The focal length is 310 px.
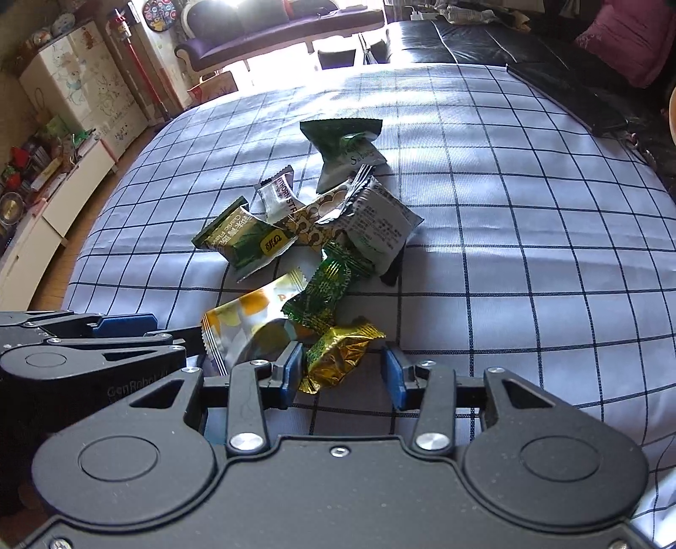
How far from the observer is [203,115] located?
14.89 inches

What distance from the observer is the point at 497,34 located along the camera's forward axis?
1053mm

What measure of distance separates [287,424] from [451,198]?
18.5 cm

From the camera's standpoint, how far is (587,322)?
14.8 centimetres

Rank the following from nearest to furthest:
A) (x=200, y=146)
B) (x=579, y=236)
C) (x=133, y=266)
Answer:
1. (x=579, y=236)
2. (x=133, y=266)
3. (x=200, y=146)

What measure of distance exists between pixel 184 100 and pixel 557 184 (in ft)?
9.219

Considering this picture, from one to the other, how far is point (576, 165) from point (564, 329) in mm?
162

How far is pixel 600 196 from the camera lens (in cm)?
19.0

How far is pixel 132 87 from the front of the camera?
1.872 m

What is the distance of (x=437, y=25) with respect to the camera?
50.46 inches

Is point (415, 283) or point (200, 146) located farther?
point (200, 146)

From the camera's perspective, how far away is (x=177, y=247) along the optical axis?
0.247 meters

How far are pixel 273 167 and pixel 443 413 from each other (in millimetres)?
264

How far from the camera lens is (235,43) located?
1880 millimetres

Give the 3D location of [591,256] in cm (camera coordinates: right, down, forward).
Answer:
(17.4, -1.3, 16.9)

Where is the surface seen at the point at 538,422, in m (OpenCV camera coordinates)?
(0.044, 0.033, 0.055)

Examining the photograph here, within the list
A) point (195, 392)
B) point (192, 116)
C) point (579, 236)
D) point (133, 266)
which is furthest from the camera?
point (192, 116)

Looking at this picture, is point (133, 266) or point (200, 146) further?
point (200, 146)

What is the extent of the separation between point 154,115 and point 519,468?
3001 millimetres

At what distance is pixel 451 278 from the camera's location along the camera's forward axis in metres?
0.184

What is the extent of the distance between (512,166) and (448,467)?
247 millimetres

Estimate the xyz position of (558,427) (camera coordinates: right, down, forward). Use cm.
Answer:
(4.8, 3.4, 5.1)
